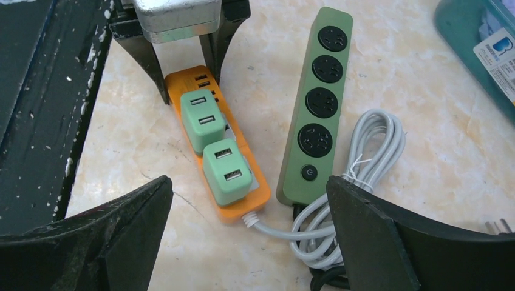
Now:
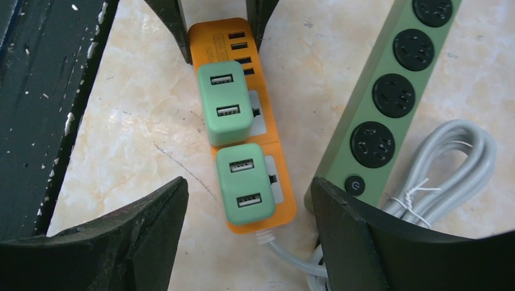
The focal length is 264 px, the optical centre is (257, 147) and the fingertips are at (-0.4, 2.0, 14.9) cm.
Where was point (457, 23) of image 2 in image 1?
[360, 53]
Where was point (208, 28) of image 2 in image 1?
[179, 76]
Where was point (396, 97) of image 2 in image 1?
[323, 103]
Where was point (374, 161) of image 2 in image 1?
[319, 151]
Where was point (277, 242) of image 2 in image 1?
[261, 223]
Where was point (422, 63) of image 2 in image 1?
[336, 76]
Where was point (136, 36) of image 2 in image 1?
[119, 93]
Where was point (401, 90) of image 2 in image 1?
[325, 97]
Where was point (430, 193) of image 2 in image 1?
[367, 164]
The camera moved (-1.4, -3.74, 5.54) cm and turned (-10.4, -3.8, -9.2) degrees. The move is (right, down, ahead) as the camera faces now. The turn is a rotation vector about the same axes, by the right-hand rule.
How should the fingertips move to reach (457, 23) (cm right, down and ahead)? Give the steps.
Match in image 1: (360, 53)
Lens distortion: small
Corrected for the turn = (360, 53) rotated by (10.4, 3.8, 9.2) degrees = (410, 13)
Parallax in x = 410 - 457 = -47 px
Pixels from centre = 410 - 257 = 153 px
Depth = (focal length × move right - pixels from centre × move ahead) / parallax = (264 × (-1.4) - 153 × 5.54) / (-47) = (-369.6 - 847.62) / (-47) = -1217.22 / (-47) = 25.9 cm
Right of the camera ≈ 19.9 cm
Down from the camera ≈ -12.4 cm
From the fingertips = (right, down, depth) - fingertips = (19.9, -12.4, 25.9) - (-0.4, 2.0, 14.9) = (20.3, -14.4, 11.0) cm
Would closing now pinch that exact spot? no
